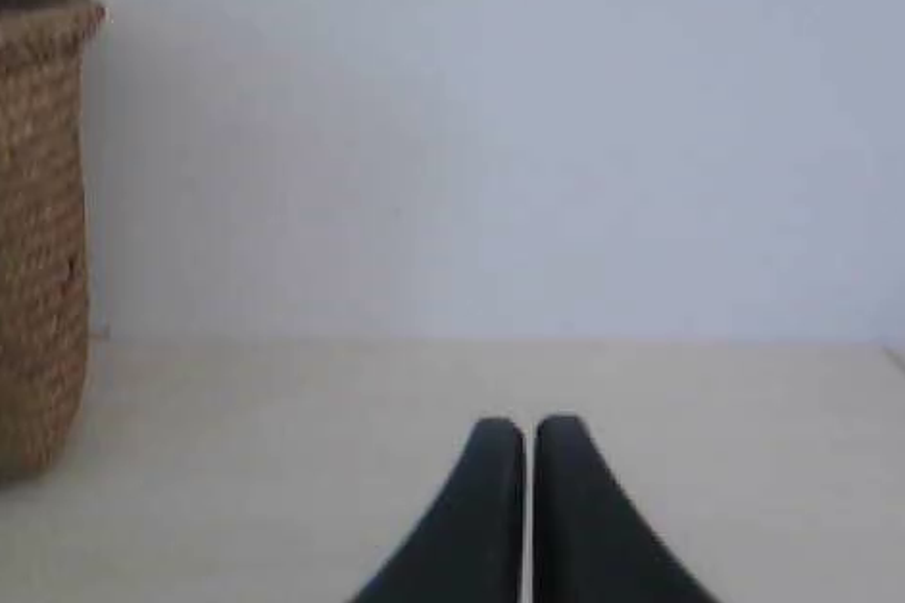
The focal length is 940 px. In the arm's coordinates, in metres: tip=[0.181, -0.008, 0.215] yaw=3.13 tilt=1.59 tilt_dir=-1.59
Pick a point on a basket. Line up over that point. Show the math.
Basket: at (4, 231)
Where the gripper would land: below the picture
Gap right in the picture ≈ -0.256 m
Gap up in the picture ≈ 0.346 m
Picture right, in the arm's axes = (cos(yaw), sin(yaw)) = (cos(3.13), sin(3.13)) = (-1.000, 0.012)
Picture up, in the arm's axes = (-sin(yaw), cos(yaw)) = (-0.012, -1.000)
Move = gap right · picture right + gap up · picture up = -0.256 · (-1.000, 0.012) + 0.346 · (-0.012, -1.000) = (0.252, -0.349) m
Target = tip + move = (0.181, -0.008) + (0.252, -0.349) = (0.433, -0.357) m
Length of the move = √(0.252² + (-0.349)²) = 0.430 m
Lined up to begin with (within 0.02 m)? 0.430 ≥ 0.02, so no
